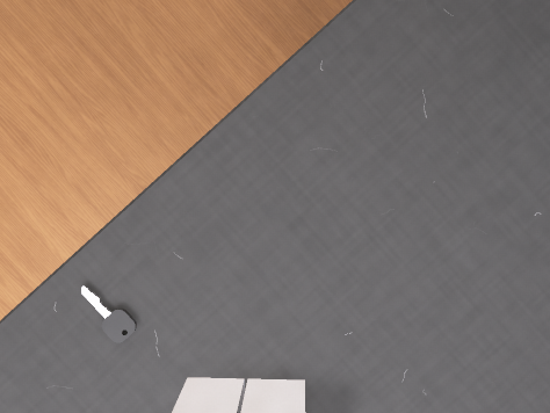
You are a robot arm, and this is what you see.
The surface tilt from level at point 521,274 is 0 deg.
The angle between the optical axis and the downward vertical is 3 deg.
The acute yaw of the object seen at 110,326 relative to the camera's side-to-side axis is 48 deg.
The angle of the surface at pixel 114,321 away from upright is 90 deg.
